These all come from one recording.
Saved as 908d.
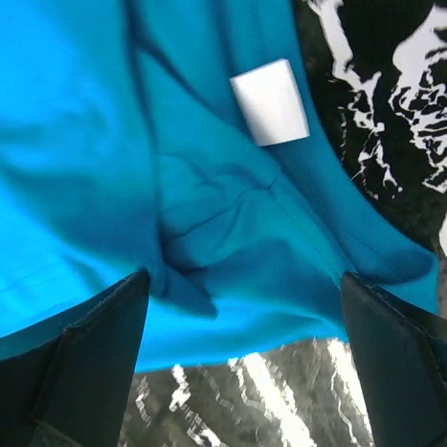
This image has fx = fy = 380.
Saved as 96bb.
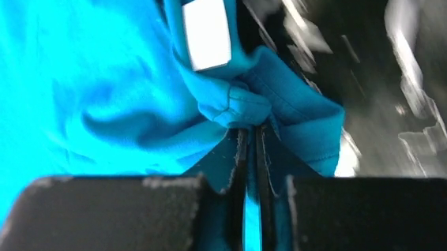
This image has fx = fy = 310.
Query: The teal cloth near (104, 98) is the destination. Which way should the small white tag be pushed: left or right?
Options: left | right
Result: left
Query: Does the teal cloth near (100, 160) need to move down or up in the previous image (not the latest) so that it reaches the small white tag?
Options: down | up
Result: up
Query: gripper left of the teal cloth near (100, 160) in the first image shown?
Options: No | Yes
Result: No
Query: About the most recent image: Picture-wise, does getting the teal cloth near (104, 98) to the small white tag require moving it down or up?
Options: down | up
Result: up
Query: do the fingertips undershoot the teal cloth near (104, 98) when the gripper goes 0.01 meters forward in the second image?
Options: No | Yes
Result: Yes
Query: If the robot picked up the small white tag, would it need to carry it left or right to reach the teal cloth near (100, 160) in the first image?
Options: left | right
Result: left
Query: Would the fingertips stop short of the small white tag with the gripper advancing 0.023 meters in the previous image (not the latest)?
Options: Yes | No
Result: Yes
